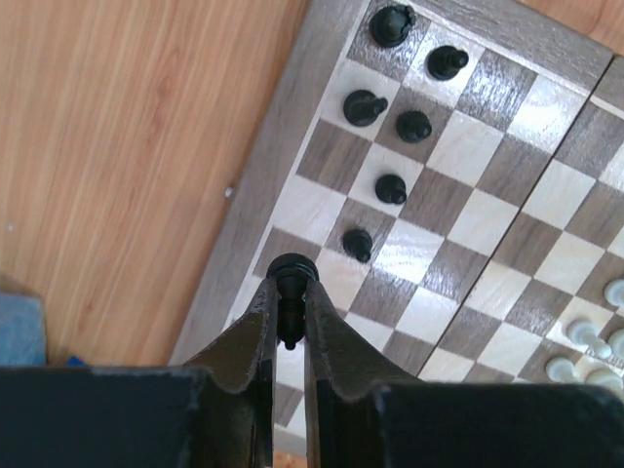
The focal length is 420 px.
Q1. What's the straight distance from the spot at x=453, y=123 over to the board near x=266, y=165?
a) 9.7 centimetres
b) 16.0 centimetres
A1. a

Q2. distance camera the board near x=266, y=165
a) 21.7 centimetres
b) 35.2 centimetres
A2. a

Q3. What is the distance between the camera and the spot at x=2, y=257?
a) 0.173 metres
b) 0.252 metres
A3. b

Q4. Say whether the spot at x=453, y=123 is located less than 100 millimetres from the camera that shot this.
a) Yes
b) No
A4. b

